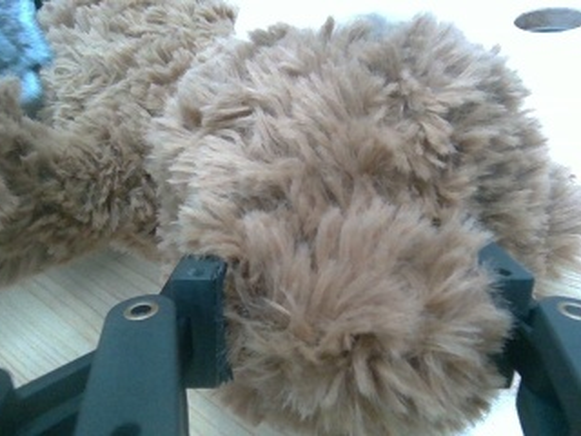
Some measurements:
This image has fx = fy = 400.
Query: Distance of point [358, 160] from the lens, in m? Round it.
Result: Around 0.08m.
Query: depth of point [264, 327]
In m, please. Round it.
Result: Looks like 0.07m.
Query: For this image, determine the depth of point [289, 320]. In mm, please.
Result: Depth: 70mm.
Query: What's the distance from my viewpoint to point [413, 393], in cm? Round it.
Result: That's 6cm.
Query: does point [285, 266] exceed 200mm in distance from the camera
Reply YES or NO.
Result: NO
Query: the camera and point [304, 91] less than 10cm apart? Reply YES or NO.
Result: YES
